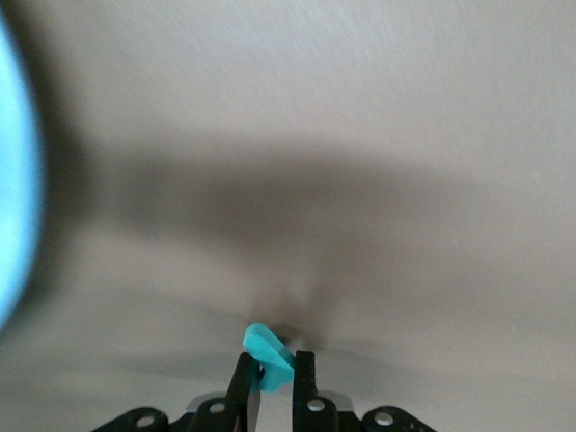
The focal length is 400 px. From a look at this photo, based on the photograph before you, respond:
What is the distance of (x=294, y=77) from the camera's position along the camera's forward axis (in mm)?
136

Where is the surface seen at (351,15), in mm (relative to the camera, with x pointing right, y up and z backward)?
(21, 65, -130)

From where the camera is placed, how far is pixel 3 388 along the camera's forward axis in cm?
17.0

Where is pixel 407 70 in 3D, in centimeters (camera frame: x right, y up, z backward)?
(4.0, 4.9, -13.5)

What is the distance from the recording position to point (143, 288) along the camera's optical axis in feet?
0.515

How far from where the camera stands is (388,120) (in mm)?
140

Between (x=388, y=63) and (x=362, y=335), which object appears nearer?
(x=388, y=63)

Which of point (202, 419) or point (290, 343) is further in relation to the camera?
point (290, 343)

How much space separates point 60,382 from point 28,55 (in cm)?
12.8

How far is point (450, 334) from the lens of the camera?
16.4 centimetres

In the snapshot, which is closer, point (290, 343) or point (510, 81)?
point (510, 81)

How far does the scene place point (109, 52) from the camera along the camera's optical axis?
0.133 meters

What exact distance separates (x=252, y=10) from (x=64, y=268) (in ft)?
0.379

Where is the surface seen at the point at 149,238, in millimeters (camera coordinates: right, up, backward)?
(-51, -8, -151)

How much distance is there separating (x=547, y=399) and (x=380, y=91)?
15.5 cm

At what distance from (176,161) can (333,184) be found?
0.056 metres

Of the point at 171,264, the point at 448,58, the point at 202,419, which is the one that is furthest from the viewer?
the point at 171,264

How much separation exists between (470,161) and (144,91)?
0.117 m

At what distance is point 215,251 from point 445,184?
0.089 meters

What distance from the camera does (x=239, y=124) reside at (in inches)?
5.52

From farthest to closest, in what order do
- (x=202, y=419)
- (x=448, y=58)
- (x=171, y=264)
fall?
(x=171, y=264) > (x=448, y=58) > (x=202, y=419)

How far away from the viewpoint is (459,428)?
178 millimetres

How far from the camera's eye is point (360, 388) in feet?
0.562
